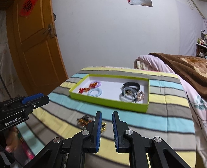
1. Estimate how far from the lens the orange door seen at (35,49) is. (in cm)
95.8 cm
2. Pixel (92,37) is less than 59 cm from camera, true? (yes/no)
no
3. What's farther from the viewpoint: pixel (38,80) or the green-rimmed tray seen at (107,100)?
pixel (38,80)
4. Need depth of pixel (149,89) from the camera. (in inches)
11.2 in
